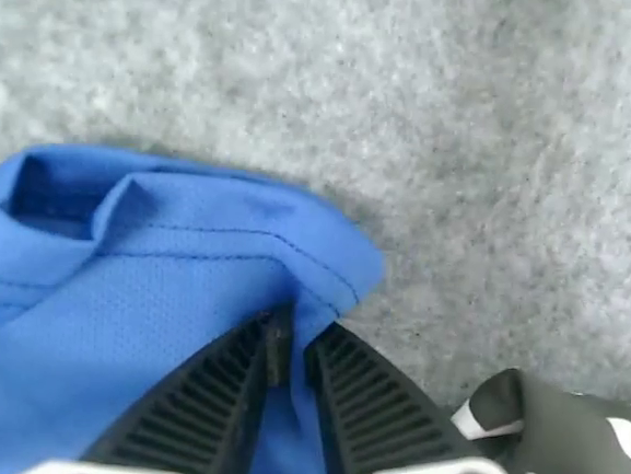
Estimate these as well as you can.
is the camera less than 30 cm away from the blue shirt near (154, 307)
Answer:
yep
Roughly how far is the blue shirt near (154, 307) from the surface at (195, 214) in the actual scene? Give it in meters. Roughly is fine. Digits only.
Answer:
0.02
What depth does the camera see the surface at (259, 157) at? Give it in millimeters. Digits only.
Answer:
114
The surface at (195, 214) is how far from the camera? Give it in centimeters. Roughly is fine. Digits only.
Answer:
11
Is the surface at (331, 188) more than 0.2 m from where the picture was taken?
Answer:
nope
